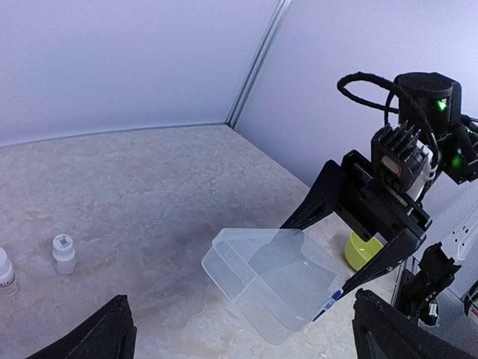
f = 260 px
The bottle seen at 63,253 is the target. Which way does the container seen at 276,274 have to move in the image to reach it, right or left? left
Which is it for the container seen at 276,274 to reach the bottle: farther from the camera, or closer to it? farther
